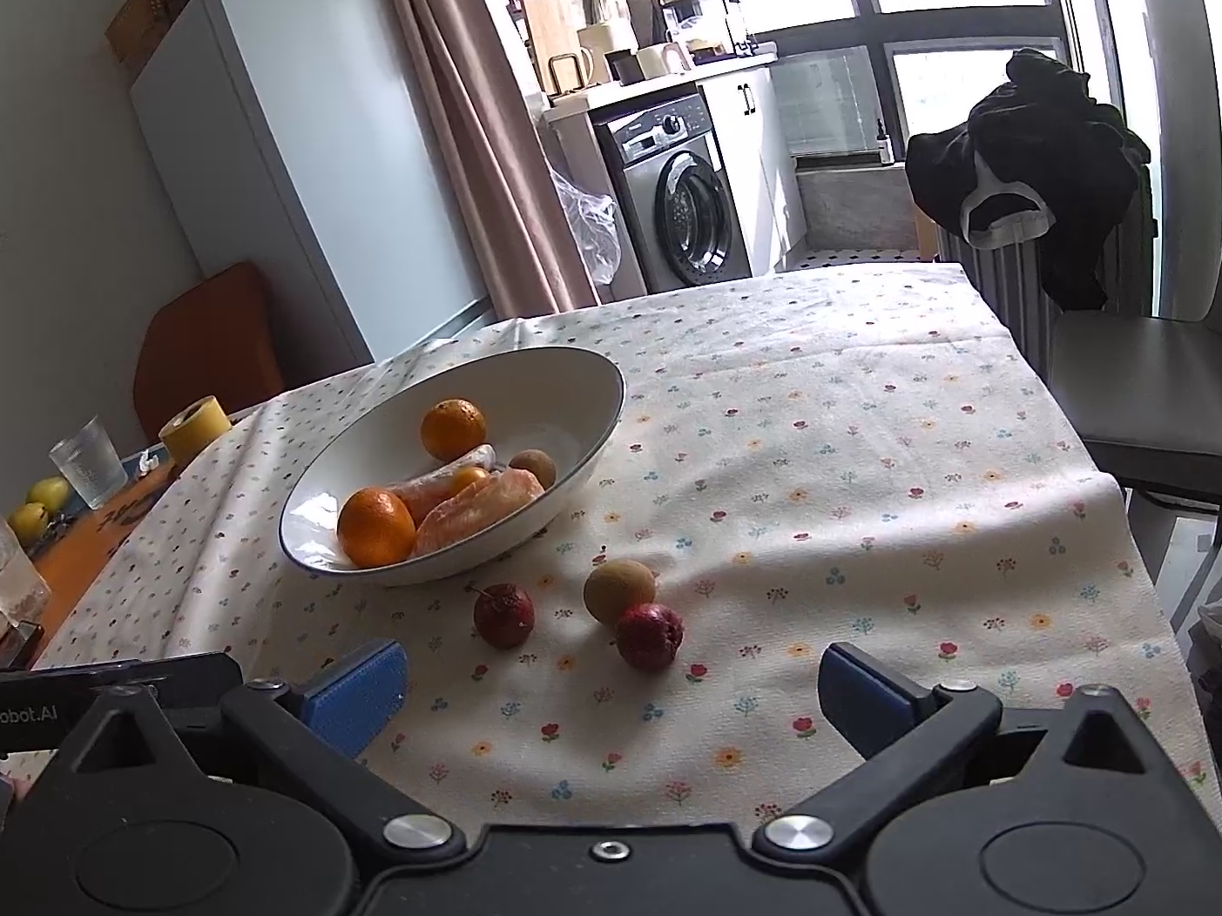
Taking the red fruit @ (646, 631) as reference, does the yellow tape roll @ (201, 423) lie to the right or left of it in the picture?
left
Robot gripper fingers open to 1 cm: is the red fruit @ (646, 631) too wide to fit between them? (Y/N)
Y
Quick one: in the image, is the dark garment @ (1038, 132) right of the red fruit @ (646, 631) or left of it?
right
